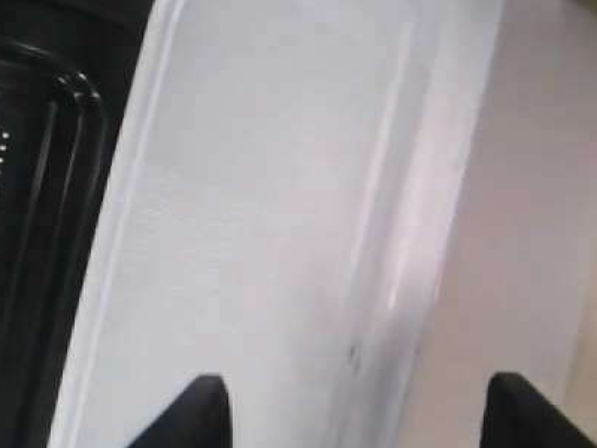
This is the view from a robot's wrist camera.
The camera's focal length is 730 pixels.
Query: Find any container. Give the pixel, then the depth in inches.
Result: (290,170), 6.5 inches
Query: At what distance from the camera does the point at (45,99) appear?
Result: roughly 10.4 inches
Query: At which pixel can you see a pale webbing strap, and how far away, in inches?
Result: I don't see the pale webbing strap anywhere in the frame.
